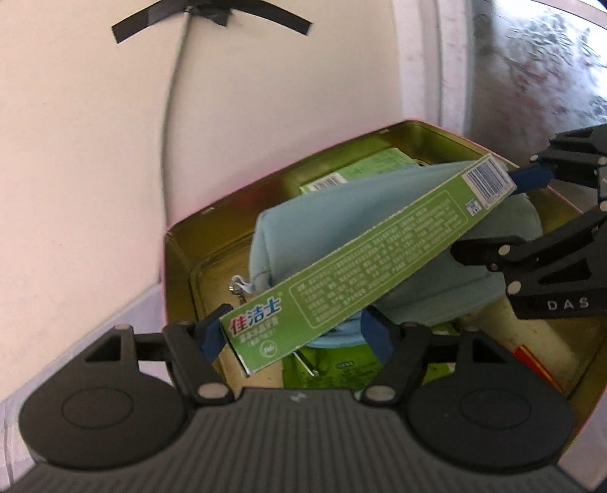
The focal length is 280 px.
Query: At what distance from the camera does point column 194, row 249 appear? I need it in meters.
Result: 0.250 meters.
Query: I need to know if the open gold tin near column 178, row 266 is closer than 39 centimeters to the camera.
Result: Yep.
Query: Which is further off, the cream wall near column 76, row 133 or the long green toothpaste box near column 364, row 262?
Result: The cream wall.
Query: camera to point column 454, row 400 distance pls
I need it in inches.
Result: 2.1 inches.
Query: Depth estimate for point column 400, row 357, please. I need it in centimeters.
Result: 7.7 centimeters.
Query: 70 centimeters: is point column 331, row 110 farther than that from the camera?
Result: Nope.
